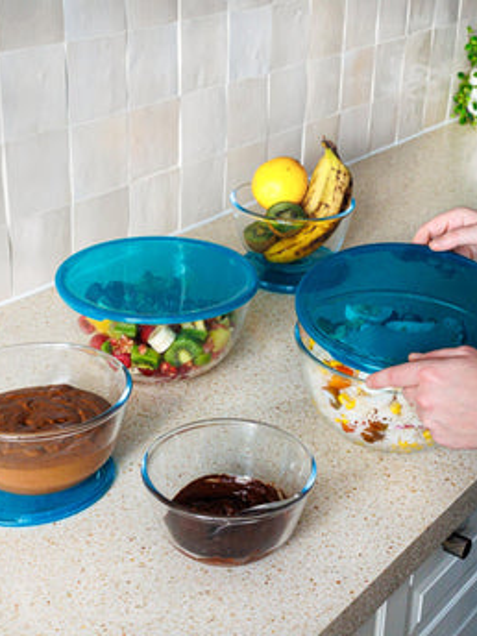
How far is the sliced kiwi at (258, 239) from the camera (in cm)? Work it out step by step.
Edge pixels: (247, 225), (268, 249)
Real size ≈ 4.5 cm
Apparent size = √((268 − 247)² + (249 − 225)²) = 32 px
Focal length ≈ 940 px
Depth = focal length × real size / apparent size = 940 × 4.5 / 32 = 132.2 cm
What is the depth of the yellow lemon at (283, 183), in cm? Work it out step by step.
Edge pixels: (251, 182), (308, 182)
Real size ≈ 8.4 cm
Apparent size = 308 − 251 = 57 px
Depth = focal length × real size / apparent size = 940 × 8.4 / 57 = 138.5 cm
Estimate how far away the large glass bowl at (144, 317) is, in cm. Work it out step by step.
Edge pixels: (55, 288), (257, 288)
Real size ≈ 24.0 cm
Apparent size = 257 − 55 = 202 px
Depth = focal length × real size / apparent size = 940 × 24.0 / 202 = 111.7 cm
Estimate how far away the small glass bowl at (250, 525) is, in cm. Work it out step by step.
Edge pixels: (140, 476), (317, 476)
Real size ≈ 17.3 cm
Apparent size = 317 − 140 = 177 px
Depth = focal length × real size / apparent size = 940 × 17.3 / 177 = 91.9 cm
